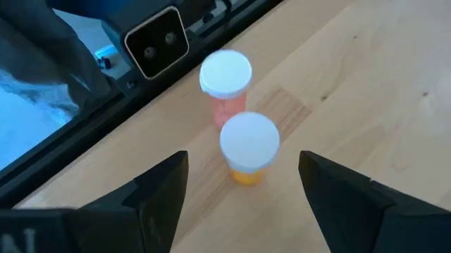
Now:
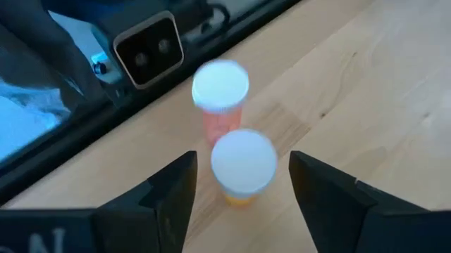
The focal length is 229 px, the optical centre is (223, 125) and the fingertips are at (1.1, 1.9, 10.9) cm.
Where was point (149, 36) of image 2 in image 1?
[155, 30]
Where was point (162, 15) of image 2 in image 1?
[167, 8]
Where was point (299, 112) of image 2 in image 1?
[301, 95]
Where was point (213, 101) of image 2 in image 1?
[219, 88]
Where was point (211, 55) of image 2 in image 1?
[215, 46]
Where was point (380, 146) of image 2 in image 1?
[381, 125]
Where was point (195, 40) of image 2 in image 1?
[199, 31]
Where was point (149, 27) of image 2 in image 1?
[155, 20]
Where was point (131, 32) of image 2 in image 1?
[139, 27]
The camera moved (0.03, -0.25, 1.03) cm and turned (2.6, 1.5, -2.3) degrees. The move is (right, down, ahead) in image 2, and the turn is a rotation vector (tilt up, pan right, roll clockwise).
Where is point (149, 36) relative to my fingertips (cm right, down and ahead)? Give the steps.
Match in image 1: (155, 30)
Lens distortion: small
Corrected for the turn = (155, 30) rotated by (-2.6, -1.5, 2.3) degrees = (153, 39)
Parallax in x = 153 - 149 = 4 px, too small to triangulate
Depth ≈ 14.1 cm
Right of the camera = (x - centre x) · depth / focal length = (149 - 223) · 14.1 / 229 = -4.6 cm
Down from the camera = (y - centre y) · depth / focal length = (36 - 125) · 14.1 / 229 = -5.5 cm
Offset = (right, down, depth) - fingertips = (-4.6, -5.5, 14.1) - (1.1, 1.9, 10.9) = (-5.7, -7.4, 3.2) cm
If I closed now, would that point be between the fingertips? no
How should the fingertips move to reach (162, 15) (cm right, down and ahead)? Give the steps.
Match in image 1: (167, 8)
Lens distortion: small
Corrected for the turn = (167, 8) rotated by (-2.6, -1.5, 2.3) degrees = (166, 18)
Parallax in x = 166 - 162 = 4 px, too small to triangulate
Depth ≈ 13.9 cm
Right of the camera = (x - centre x) · depth / focal length = (162 - 223) · 13.9 / 229 = -3.7 cm
Down from the camera = (y - centre y) · depth / focal length = (15 - 125) · 13.9 / 229 = -6.7 cm
Offset = (right, down, depth) - fingertips = (-3.7, -6.7, 13.9) - (1.1, 1.9, 10.9) = (-4.8, -8.6, 3.0) cm
If I closed now, would that point be between the fingertips? no
